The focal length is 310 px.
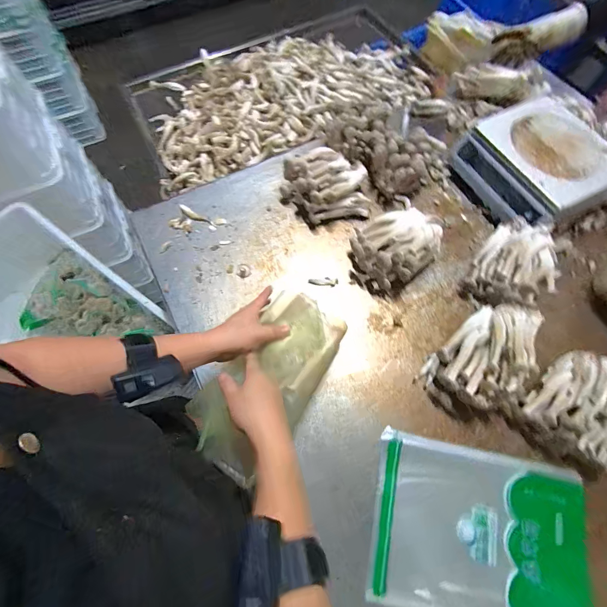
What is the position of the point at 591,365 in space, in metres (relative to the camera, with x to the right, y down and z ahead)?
(0.472, 0.101, 0.514)

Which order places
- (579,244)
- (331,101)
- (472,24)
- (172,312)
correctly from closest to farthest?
(172,312) → (579,244) → (331,101) → (472,24)

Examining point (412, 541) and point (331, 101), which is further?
point (331, 101)

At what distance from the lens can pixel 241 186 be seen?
0.731 meters

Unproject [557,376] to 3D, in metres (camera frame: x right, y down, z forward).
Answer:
(0.423, 0.122, 0.522)

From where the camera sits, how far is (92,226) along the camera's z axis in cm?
96.1

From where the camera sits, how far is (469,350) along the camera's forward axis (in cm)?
52.0

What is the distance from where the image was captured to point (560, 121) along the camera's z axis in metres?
0.659

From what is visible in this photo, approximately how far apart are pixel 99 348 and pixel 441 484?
20.89 inches

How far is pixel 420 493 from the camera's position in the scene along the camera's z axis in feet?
1.629

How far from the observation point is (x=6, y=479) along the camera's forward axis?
0.597 ft

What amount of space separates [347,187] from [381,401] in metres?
0.435

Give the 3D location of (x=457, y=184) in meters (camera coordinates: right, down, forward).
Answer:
(0.362, -0.279, 0.736)

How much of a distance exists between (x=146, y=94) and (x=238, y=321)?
3.501 feet

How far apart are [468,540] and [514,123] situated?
78.2 cm

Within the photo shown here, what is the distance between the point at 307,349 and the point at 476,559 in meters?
0.390

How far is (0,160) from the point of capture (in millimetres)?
730

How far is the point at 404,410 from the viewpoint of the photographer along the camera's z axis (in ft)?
1.766

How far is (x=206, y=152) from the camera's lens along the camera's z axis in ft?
2.884

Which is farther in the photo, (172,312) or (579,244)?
(579,244)

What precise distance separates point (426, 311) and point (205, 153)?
726mm

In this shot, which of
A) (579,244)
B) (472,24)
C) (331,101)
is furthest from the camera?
(472,24)
